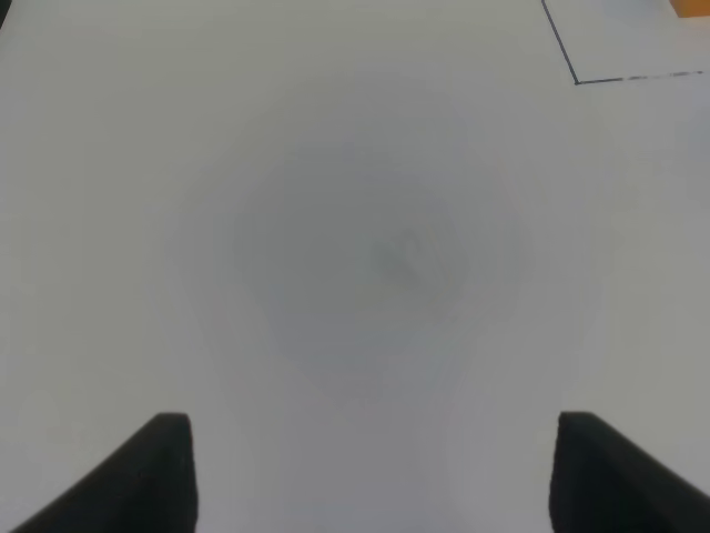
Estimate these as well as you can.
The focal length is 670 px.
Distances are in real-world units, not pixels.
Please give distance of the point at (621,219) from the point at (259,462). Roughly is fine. 10 inches
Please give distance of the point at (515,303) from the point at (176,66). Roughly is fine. 12 inches
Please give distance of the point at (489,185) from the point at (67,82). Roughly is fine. 13 inches
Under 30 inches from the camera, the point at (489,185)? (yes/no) yes
